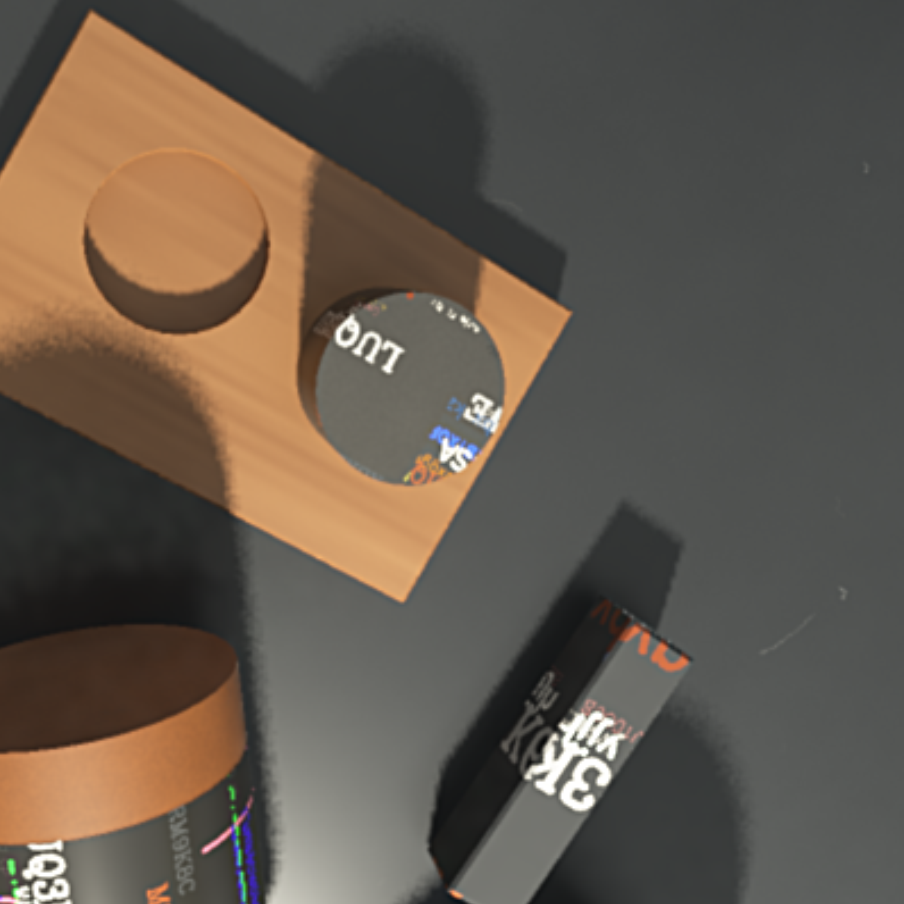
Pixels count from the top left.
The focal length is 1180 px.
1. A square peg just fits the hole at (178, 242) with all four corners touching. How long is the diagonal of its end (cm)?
3cm
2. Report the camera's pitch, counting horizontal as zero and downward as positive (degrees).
72 degrees
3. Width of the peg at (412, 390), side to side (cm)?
3cm
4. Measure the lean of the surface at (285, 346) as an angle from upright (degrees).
89 degrees
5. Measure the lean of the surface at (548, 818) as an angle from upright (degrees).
90 degrees
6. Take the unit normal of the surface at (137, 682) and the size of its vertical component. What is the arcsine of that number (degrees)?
0 degrees
